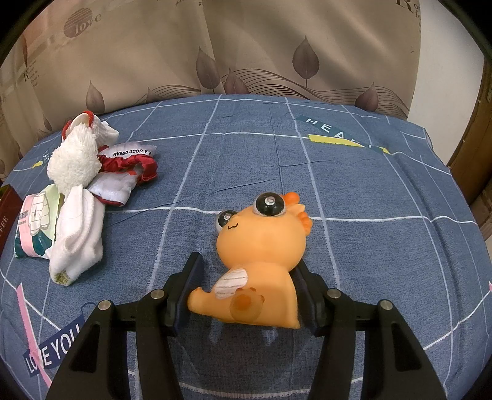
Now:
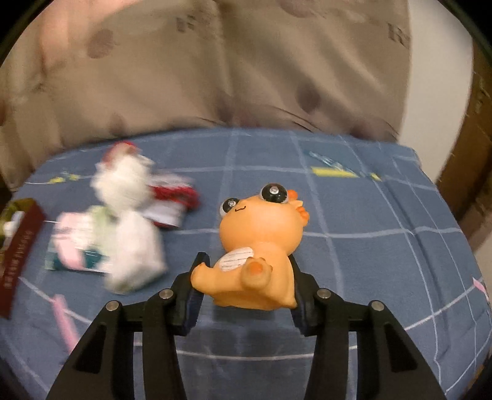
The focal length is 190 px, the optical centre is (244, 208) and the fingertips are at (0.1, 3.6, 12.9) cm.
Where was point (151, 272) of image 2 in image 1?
[86, 260]
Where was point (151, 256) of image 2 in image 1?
[88, 241]
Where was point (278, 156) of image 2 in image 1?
[268, 123]
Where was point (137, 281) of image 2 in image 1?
[73, 270]
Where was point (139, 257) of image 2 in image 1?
[76, 242]
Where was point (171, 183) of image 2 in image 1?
[128, 152]
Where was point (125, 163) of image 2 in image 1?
[74, 133]
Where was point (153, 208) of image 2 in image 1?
[104, 183]
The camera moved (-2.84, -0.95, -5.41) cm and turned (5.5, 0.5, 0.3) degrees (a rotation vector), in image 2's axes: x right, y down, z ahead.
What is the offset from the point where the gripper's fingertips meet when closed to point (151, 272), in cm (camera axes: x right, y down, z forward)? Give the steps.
Match in image 1: (86, 260)
Lens distortion: too large to triangulate
Estimated depth ≈ 14.2 cm
Right of the camera ≈ -8.0 cm
Down from the camera ≈ 5.5 cm
From the fingertips = (right, down, depth) - fingertips = (-8.0, 5.5, 14.2) - (0.1, 3.6, 12.9) = (-8.1, 1.9, 1.3) cm
Would closing now pinch that exact spot? no
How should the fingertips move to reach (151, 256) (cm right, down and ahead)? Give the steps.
Match in image 1: (88, 241)
Lens distortion: too large to triangulate
Estimated depth ≈ 15.1 cm
Right of the camera ≈ -8.3 cm
Down from the camera ≈ 4.3 cm
From the fingertips = (right, down, depth) - fingertips = (-8.3, 4.3, 15.1) - (0.1, 3.6, 12.9) = (-8.4, 0.7, 2.2) cm
Would closing now pinch that exact spot? no
